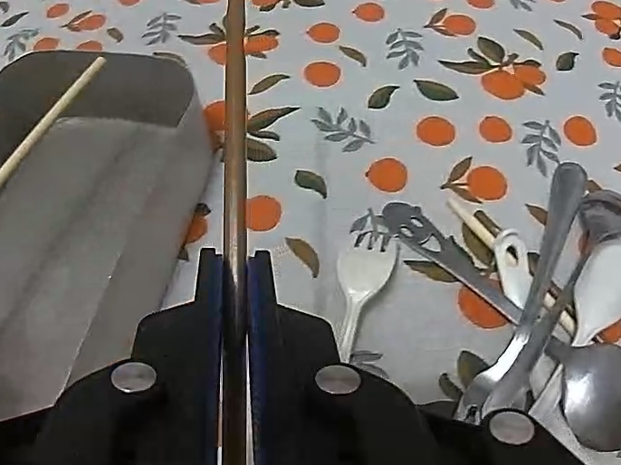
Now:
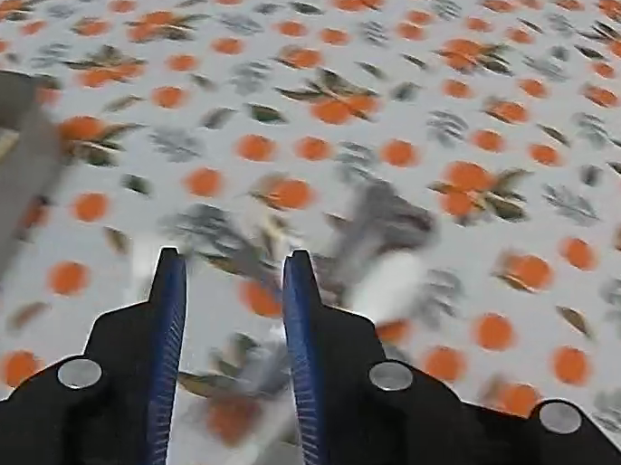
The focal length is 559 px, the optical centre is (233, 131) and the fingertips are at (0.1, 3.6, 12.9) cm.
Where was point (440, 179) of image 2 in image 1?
out of view
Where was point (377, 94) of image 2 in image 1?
[541, 64]
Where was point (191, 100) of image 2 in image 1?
[348, 77]
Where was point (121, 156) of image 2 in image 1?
[284, 147]
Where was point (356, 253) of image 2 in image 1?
[563, 247]
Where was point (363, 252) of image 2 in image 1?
[569, 245]
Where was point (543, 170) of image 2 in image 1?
out of view
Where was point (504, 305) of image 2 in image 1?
out of view
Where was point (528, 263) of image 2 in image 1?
out of view
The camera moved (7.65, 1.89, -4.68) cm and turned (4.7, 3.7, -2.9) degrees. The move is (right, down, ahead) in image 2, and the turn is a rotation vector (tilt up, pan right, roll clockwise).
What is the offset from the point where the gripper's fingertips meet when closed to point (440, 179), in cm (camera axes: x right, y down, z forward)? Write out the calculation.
Match in image 1: out of view, so can't triangulate
Depth by eye ≈ 31.3 cm
Right of the camera ≈ 12.2 cm
Down from the camera ≈ 2.8 cm
Offset = (right, down, depth) - fingertips = (12.2, 2.8, 31.3) - (0.1, 3.6, 12.9) = (12.1, -0.8, 18.4) cm
Would the fingertips close on that exact spot? no
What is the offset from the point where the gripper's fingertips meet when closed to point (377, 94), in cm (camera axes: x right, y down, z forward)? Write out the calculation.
Match in image 1: (541, 64)
Lens distortion: too large to triangulate
Depth by eye ≈ 37.2 cm
Right of the camera ≈ 9.8 cm
Down from the camera ≈ -2.6 cm
Offset = (right, down, depth) - fingertips = (9.8, -2.6, 37.2) - (0.1, 3.6, 12.9) = (9.7, -6.2, 24.3) cm
Would the fingertips close on that exact spot? no
